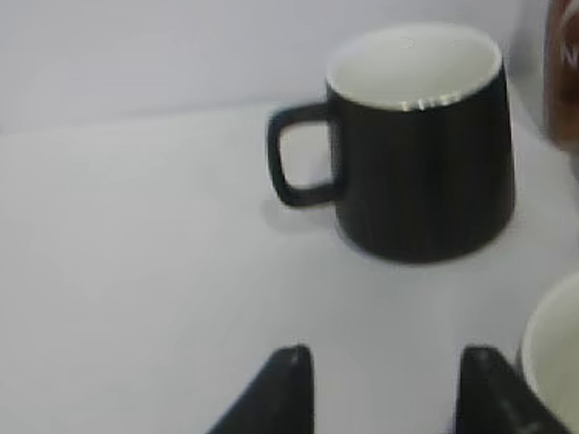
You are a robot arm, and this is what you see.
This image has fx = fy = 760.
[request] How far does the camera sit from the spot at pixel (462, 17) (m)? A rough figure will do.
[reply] That's 0.47 m.
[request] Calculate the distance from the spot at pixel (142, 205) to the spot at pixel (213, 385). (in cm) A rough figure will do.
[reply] I get 15 cm.
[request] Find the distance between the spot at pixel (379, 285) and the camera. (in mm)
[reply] The spot at pixel (379, 285) sits about 344 mm away.
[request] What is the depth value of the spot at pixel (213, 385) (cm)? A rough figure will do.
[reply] Depth: 31 cm.
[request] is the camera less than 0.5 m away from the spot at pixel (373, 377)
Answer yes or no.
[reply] Yes.
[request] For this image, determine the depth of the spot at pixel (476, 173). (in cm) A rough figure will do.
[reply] About 33 cm from the camera.
